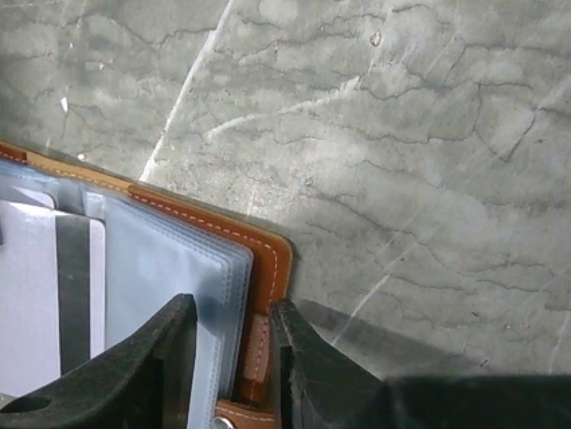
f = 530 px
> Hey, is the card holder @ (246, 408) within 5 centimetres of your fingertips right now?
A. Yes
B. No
A
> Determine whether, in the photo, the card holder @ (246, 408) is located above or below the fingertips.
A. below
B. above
A
